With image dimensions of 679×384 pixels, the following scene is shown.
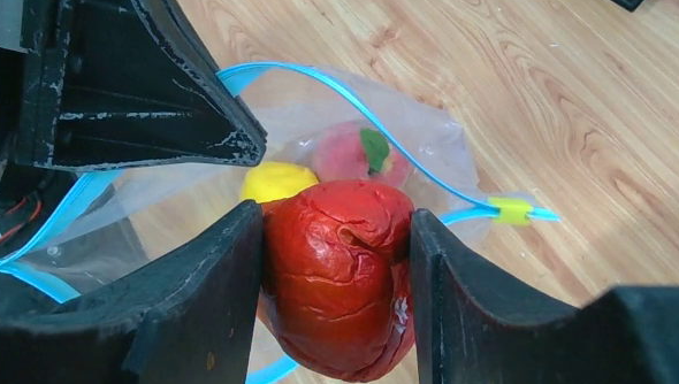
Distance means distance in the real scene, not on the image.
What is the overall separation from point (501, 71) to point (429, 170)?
0.405 ft

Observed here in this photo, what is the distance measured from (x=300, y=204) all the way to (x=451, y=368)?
6.8 cm

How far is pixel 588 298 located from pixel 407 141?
0.187m

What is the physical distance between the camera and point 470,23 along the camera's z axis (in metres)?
0.465

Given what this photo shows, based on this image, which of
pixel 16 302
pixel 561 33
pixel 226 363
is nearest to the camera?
pixel 226 363

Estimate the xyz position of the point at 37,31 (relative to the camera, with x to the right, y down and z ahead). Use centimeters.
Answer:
(-7.7, -4.1, 12.5)

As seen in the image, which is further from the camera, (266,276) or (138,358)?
(266,276)

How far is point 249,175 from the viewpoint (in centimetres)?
39.3

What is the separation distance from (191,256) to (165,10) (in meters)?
0.093

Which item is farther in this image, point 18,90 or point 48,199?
point 48,199

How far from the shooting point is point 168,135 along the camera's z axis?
0.608 feet

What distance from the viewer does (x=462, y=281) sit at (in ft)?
0.286

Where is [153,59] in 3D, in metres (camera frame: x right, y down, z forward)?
(-0.060, -0.043, 0.158)

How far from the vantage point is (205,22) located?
48.8 cm

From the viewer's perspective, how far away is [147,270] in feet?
0.313

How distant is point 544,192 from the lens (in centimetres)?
40.5

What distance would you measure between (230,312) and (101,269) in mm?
343

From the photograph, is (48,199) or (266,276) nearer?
(266,276)

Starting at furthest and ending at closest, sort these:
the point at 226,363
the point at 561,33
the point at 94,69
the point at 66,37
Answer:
the point at 561,33, the point at 94,69, the point at 66,37, the point at 226,363

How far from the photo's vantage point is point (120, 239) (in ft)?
1.374

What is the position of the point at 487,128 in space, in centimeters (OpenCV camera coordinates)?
(13.0, -5.6, 42.7)

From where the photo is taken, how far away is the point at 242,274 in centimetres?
12.3

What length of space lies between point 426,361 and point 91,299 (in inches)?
2.70
